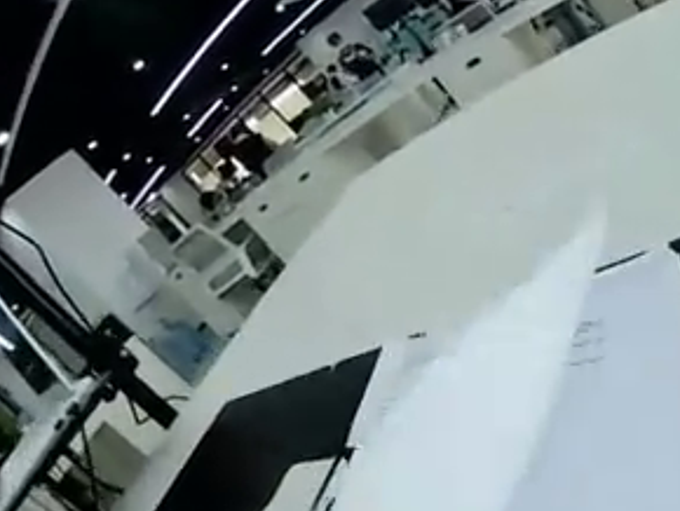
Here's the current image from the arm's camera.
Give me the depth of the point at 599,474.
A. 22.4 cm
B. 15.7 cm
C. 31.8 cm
B.
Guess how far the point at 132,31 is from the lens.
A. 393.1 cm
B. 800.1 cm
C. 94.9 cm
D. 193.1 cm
A.
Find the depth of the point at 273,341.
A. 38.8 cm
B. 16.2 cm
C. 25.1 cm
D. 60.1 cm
D.
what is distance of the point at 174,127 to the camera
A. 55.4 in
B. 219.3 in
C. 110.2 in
B.
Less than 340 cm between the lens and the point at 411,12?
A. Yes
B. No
B.
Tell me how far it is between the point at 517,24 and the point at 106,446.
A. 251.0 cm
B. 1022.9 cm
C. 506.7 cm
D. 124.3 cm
A.
